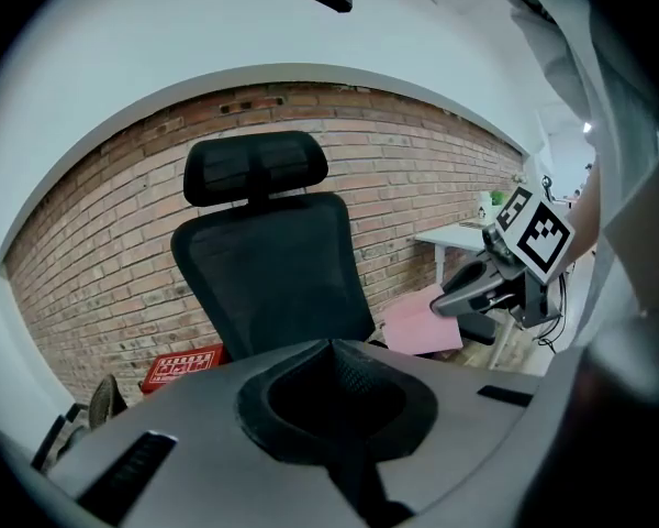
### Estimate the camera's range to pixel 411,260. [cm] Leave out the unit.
81.3

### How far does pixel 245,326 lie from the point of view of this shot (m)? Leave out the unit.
0.408

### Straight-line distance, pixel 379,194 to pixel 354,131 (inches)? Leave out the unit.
11.3

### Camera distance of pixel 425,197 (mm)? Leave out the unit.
758

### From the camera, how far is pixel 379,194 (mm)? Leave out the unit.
670

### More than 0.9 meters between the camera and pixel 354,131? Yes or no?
no

